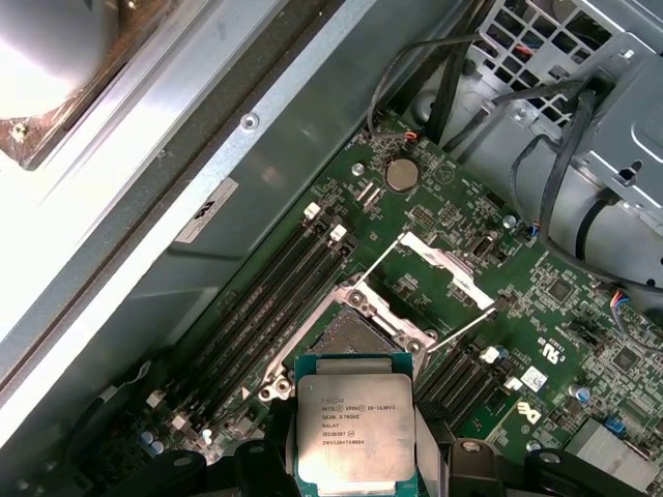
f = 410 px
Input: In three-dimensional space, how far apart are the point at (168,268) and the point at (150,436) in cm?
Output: The estimated distance from the point at (150,436) to the point at (168,268) is 15.0 cm.
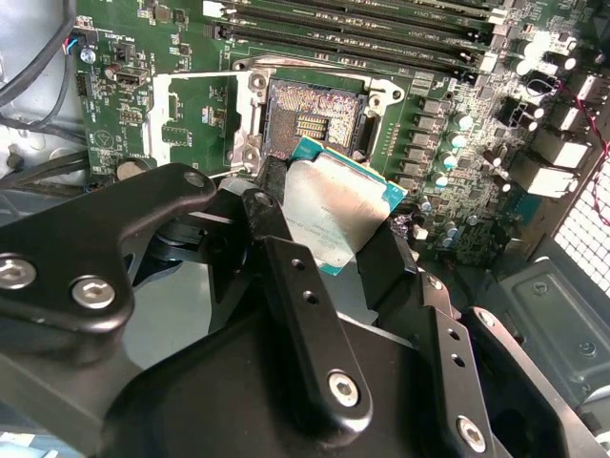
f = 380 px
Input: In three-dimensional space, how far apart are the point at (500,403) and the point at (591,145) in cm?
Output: The estimated distance from the point at (591,145) to the point at (500,403) is 19.4 cm.
